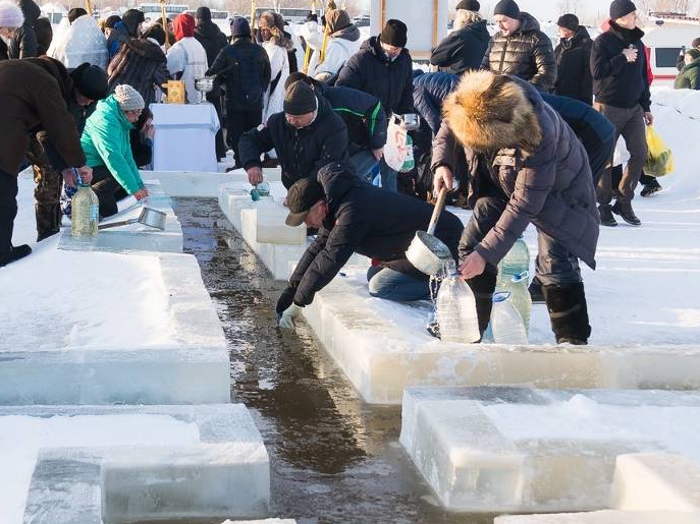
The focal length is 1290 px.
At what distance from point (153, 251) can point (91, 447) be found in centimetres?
401

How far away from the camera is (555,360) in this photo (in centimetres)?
566

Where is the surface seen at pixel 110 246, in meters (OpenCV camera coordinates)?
(-1.54, -0.10, 8.28)

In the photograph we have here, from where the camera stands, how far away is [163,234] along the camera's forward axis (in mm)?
8713

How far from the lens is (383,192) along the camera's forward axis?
653 cm

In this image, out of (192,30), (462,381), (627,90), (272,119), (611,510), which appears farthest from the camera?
(192,30)

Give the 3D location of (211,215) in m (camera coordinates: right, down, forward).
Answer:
(-1.22, -0.41, 11.41)

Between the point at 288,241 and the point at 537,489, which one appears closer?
the point at 537,489

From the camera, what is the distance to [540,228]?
6105 mm

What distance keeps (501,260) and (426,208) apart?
505 millimetres

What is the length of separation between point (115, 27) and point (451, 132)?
8968 millimetres

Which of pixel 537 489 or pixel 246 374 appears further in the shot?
pixel 246 374

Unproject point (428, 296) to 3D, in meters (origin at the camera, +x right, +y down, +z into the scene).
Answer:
(0.42, 0.19, 7.09)

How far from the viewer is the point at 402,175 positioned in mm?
10615

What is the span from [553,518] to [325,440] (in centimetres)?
150

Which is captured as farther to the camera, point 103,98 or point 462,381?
point 103,98

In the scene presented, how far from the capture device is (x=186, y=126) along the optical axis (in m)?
13.5

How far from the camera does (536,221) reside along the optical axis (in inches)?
238

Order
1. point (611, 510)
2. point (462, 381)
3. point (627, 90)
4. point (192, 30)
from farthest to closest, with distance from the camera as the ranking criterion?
point (192, 30), point (627, 90), point (462, 381), point (611, 510)

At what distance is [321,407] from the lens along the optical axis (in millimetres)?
5598

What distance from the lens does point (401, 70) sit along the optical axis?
998 cm

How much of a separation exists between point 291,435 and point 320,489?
2.13ft

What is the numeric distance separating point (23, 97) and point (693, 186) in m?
8.28
